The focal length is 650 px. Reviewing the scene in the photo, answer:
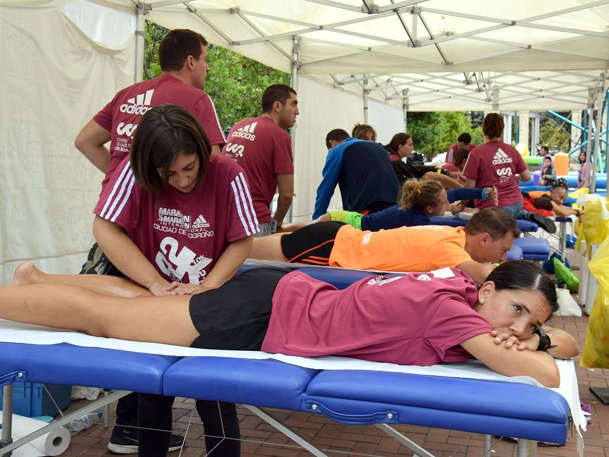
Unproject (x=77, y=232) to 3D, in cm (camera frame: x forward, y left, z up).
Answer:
(384, 134, -2)

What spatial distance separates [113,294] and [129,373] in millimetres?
609

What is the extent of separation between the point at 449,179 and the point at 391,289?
4.53 m

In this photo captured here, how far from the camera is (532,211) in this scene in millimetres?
6249

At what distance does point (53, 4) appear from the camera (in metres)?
3.55

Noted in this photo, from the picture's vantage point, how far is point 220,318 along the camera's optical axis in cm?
184

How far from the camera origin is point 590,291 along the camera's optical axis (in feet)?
15.0

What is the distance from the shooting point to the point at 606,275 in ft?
8.67

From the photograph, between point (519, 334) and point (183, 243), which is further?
point (183, 243)

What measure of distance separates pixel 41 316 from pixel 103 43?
251 cm

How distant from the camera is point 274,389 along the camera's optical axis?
1.53 meters

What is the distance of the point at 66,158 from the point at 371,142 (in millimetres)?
2053

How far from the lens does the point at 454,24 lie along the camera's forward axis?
6485 millimetres

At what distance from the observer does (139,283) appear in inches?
83.4

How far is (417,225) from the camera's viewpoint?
379 centimetres

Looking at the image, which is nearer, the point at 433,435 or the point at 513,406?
the point at 513,406

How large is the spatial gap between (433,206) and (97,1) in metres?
2.35

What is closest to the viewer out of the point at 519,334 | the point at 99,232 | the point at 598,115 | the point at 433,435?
the point at 519,334

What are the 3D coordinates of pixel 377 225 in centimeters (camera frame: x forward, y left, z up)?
(390, -44, 2)

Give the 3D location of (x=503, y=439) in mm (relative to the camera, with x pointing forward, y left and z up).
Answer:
(2658, -818, -868)

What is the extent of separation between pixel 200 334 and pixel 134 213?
0.50m

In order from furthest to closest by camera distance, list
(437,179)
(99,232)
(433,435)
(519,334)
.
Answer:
1. (437,179)
2. (433,435)
3. (99,232)
4. (519,334)

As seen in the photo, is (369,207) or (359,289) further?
(369,207)
